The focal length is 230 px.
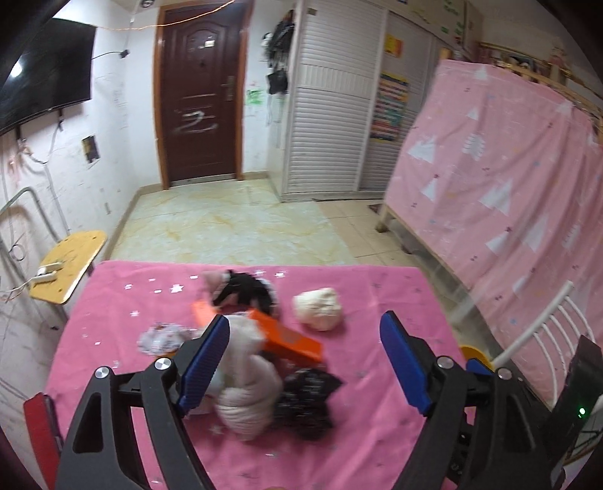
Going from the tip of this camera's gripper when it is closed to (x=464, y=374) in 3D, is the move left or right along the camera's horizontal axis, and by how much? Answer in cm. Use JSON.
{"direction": "right", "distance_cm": 5.7}

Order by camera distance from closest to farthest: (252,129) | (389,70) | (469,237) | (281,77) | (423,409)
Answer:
1. (423,409)
2. (469,237)
3. (281,77)
4. (389,70)
5. (252,129)

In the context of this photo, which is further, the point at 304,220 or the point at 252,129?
the point at 252,129

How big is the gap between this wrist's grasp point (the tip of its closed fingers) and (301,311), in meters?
0.137

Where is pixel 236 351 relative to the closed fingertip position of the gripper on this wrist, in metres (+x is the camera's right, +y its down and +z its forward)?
(-0.046, 0.030, 0.016)

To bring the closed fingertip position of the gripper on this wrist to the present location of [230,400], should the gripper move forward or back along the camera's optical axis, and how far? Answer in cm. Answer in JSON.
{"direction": "forward", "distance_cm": 2.9}

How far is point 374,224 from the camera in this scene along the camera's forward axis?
1.921 meters

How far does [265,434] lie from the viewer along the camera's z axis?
174 mm

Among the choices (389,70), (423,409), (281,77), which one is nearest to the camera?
(423,409)

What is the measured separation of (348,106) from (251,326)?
1976 millimetres

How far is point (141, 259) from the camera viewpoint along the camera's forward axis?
131.7cm

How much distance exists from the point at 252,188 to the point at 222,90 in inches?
42.08

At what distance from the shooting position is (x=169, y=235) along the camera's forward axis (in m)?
1.535

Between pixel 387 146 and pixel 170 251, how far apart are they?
6.961 feet

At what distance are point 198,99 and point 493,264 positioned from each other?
2.637 m

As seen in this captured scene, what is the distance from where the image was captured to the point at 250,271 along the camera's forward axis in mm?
333

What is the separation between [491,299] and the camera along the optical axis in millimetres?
907

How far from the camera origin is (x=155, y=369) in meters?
0.063

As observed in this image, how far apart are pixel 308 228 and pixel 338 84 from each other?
121.6 cm

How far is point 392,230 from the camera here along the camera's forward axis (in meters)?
1.772

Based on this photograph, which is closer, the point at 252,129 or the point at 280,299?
the point at 280,299

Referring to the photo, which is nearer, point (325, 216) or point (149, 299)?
point (149, 299)

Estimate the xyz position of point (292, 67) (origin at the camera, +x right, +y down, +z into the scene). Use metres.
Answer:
(-0.075, -1.377, 1.263)

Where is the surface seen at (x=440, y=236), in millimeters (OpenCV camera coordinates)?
(849, -127, 1250)

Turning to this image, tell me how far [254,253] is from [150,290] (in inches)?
47.89

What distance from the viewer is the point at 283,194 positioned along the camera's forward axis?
199.9 cm

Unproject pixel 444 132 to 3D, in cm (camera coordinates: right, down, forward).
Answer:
(89.7, -79.0, 111.1)
